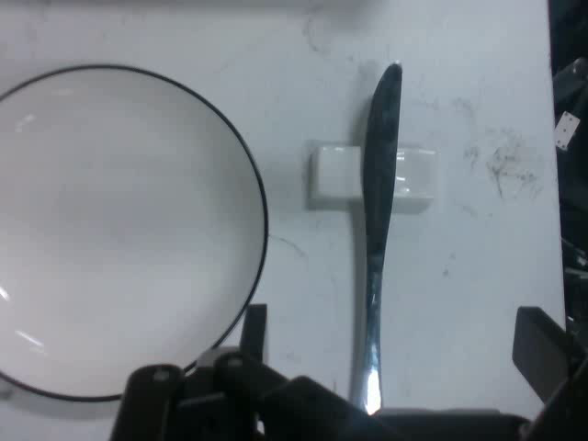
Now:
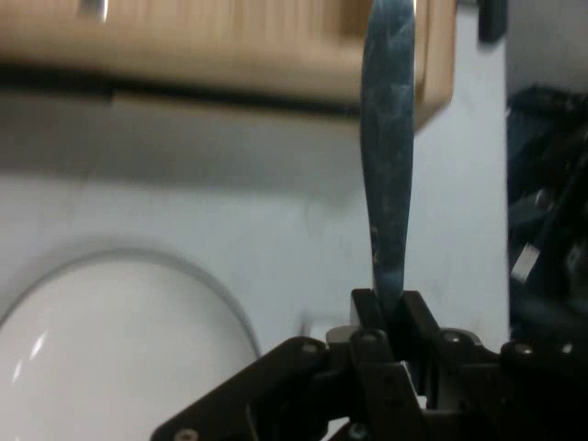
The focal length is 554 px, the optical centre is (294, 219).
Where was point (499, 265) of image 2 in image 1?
[542, 82]
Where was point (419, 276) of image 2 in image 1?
[446, 97]
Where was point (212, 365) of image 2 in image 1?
[206, 202]
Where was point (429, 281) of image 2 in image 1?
[458, 103]
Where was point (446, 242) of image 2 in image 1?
[477, 56]
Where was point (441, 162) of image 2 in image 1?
out of view
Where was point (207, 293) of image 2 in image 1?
[194, 118]
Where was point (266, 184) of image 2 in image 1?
out of view
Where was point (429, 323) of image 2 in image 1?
on the gripper
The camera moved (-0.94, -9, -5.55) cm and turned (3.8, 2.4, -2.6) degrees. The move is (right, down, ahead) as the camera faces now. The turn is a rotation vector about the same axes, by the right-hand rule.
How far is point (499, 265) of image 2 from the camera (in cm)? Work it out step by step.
Match in image 1: (542, 82)
Lens distortion: small
Without the rotation = (542, 82) rotated by (-3.8, -2.4, 2.6) degrees = (517, 133)
Shift in y = 133 - 265 = -132 px
Pixels from centre = 133 - 219 = -86 px
Depth = (focal length * move down - pixels from centre * move ahead) / shift = (554 * (-9) - (-86) * (-5.55)) / (-132) = (-4986 - 477.3) / (-132) = -5463.3 / (-132) = 41.4 cm
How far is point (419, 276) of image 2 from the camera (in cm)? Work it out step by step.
Match in image 1: (446, 97)
Lens distortion: small
Without the rotation = (446, 97) rotated by (-3.8, -2.4, 2.6) degrees = (424, 142)
Shift in y = 142 - 276 = -134 px
Pixels from centre = 142 - 219 = -77 px
Depth = (focal length * move down - pixels from centre * move ahead) / shift = (554 * (-9) - (-77) * (-5.55)) / (-134) = (-4986 - 427.35) / (-134) = -5413.35 / (-134) = 40.4 cm
